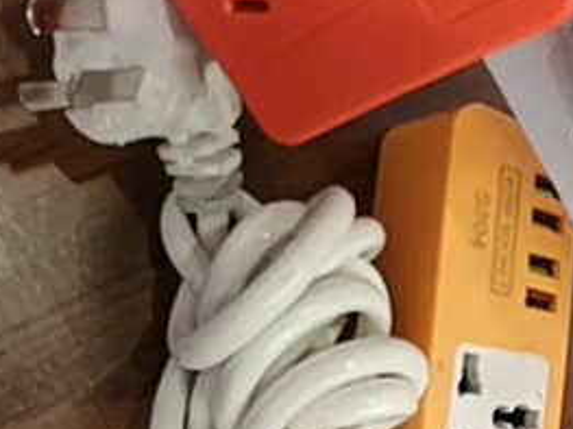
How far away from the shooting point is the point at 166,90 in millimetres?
130

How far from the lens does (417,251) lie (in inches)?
6.92

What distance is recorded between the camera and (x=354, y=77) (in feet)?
0.34

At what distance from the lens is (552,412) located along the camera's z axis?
0.18 m

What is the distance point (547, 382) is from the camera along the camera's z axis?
18.0 cm

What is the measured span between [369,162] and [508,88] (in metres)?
0.05

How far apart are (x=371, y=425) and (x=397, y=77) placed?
0.242ft

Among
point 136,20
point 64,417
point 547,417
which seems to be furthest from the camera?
point 547,417

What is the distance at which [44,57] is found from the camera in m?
0.16

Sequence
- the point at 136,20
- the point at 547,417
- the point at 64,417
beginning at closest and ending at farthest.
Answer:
the point at 136,20 < the point at 64,417 < the point at 547,417

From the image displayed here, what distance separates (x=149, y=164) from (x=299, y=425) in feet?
0.23

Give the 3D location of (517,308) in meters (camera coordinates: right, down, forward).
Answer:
(0.058, 0.023, 0.177)

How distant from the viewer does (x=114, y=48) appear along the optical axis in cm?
13.0

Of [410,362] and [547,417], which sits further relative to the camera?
[547,417]

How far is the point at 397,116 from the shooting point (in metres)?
0.21

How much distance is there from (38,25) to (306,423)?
3.65 inches

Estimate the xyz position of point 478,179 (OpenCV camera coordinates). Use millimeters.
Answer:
(47, -9, 176)

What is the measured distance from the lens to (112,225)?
0.16 meters

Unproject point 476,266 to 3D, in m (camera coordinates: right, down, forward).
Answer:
(0.046, 0.012, 0.172)

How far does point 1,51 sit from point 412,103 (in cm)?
11.4

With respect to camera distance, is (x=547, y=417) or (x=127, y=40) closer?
(x=127, y=40)

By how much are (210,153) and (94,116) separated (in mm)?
27
